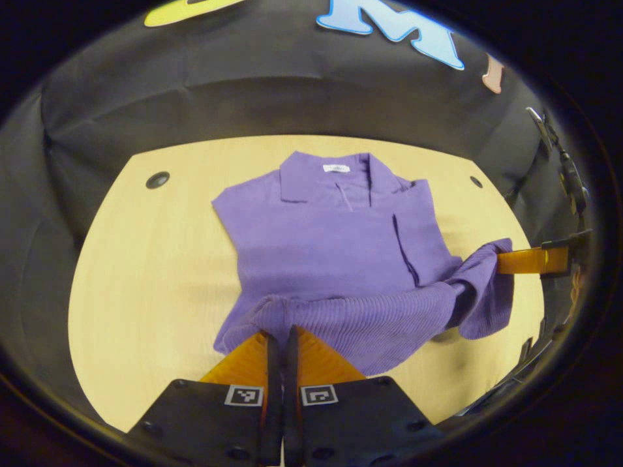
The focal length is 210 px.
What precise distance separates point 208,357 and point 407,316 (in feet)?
0.768

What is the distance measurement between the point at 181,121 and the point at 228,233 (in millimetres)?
391

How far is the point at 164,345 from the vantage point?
0.188 meters

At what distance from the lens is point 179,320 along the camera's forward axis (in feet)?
0.707

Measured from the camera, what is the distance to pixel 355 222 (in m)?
0.326

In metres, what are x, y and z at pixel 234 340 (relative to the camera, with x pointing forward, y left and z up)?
(0.130, 0.055, -0.092)

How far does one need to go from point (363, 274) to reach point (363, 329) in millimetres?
135

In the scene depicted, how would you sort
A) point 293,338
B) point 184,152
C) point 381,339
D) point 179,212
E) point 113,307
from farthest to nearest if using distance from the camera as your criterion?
point 184,152 > point 179,212 > point 113,307 > point 381,339 > point 293,338

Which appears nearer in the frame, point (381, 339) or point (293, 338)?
point (293, 338)

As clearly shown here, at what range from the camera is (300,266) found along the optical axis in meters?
0.272

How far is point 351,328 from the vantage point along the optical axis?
144 millimetres

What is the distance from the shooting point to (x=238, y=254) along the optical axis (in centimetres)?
27.6

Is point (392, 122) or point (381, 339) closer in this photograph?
point (381, 339)

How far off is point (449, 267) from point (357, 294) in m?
0.172

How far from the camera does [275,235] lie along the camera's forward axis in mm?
298

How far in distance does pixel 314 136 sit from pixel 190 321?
0.532m

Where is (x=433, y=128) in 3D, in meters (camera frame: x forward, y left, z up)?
(0.474, -0.382, 0.357)

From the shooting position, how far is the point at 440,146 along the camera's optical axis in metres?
0.537

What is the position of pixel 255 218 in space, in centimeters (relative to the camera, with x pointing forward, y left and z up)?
(31.2, 8.6, 2.6)

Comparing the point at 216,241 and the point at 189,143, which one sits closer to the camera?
the point at 216,241

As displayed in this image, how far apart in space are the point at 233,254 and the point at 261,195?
12.4 centimetres

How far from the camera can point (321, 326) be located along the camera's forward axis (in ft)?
0.465

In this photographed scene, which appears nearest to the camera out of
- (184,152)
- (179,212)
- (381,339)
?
(381,339)
